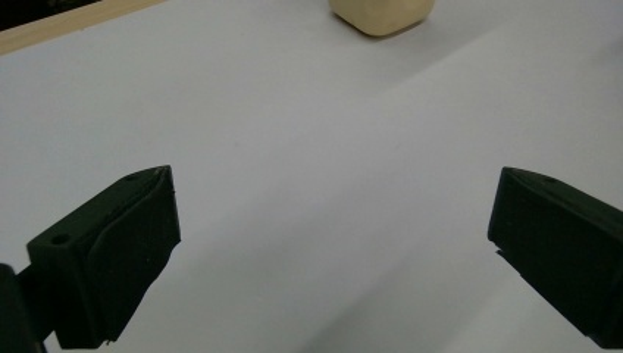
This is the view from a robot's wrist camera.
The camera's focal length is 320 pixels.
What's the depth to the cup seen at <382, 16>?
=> 0.269 metres
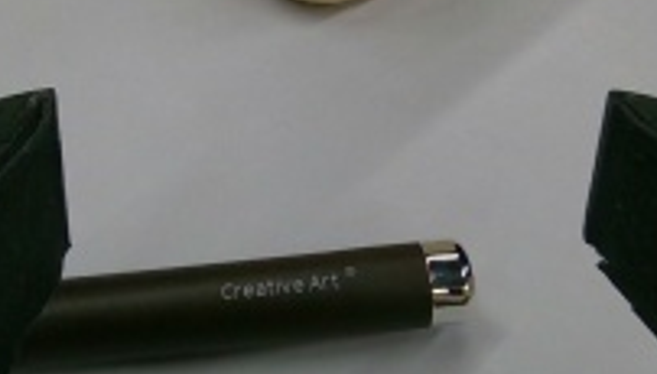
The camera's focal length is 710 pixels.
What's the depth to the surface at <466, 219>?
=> 0.187 metres
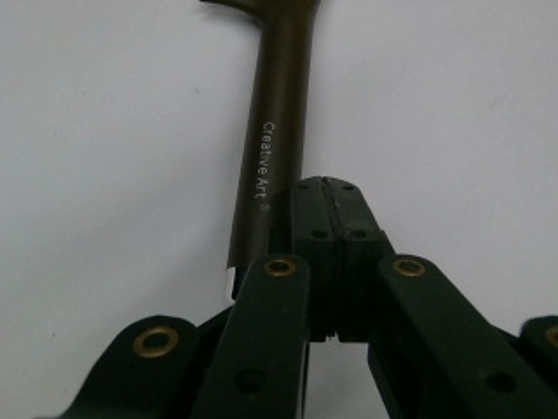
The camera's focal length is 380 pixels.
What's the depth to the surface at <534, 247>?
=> 0.123 metres
